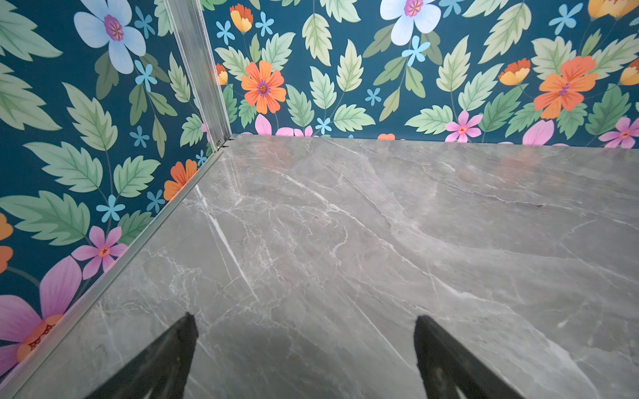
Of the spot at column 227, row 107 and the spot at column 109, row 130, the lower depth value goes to the spot at column 109, row 130.
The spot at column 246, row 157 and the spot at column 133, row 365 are 33.7 cm apart.
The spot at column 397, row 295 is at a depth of 19.3 cm.
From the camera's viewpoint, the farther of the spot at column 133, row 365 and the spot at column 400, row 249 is the spot at column 400, row 249.
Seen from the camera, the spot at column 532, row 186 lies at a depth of 29.1 cm.
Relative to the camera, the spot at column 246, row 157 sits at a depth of 38.0 cm.
